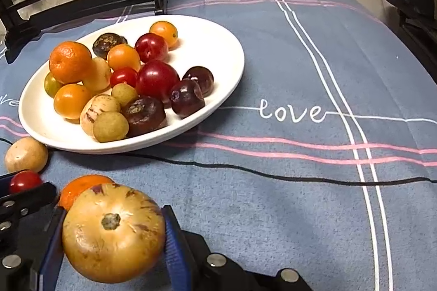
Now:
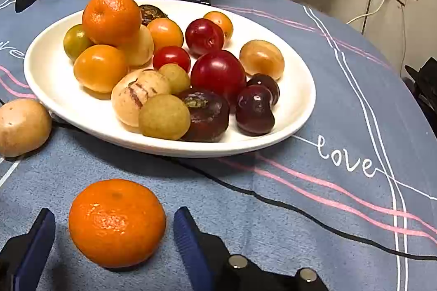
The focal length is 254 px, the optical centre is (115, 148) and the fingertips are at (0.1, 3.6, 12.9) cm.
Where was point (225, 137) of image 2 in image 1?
[168, 126]
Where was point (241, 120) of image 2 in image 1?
[177, 110]
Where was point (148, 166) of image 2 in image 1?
[115, 162]
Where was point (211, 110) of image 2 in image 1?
[147, 111]
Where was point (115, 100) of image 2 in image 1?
[81, 123]
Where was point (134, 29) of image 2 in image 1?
[87, 65]
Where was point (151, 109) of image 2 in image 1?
[97, 124]
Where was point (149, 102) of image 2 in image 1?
[97, 120]
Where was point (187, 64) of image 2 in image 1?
[134, 78]
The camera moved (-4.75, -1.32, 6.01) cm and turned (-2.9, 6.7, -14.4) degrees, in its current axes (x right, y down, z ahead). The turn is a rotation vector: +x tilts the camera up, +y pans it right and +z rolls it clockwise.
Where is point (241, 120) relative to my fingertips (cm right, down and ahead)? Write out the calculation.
In image 1: (177, 110)
Lens distortion: too large to triangulate
Estimated depth: about 15.0 cm
Right of the camera: about 8.2 cm
Down from the camera: about -1.8 cm
From the fingertips = (right, down, depth) - fingertips = (8.2, -1.8, 15.0) - (0.1, 3.6, 12.9) = (8.1, -5.4, 2.1) cm
Would closing now pinch that exact spot? no
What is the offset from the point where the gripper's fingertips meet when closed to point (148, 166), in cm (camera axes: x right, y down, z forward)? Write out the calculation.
In image 1: (115, 162)
Lens distortion: small
With the camera's turn undone = (115, 162) rotated by (2.9, -6.7, 14.4) degrees = (84, 145)
Shift in x = 84 - 148 = -64 px
Pixels from centre = 84 - 115 = -31 px
Depth = (focal length * move right - pixels from centre * move ahead) / shift = (254 * (-4.75) - (-31) * 6.01) / (-64) = (-1206.5 - (-186.31)) / (-64) = -1020.19 / (-64) = 15.9 cm
Right of the camera = (x - centre x) * depth / focal length = (148 - 115) * 15.9 / 254 = 2.1 cm
Down from the camera = (y - centre y) * depth / focal length = (166 - 148) * 15.9 / 254 = 1.1 cm
From the fingertips = (right, down, depth) - fingertips = (2.1, 1.1, 15.9) - (0.1, 3.6, 12.9) = (2.0, -2.5, 3.0) cm
Would closing now pinch that exact spot? no
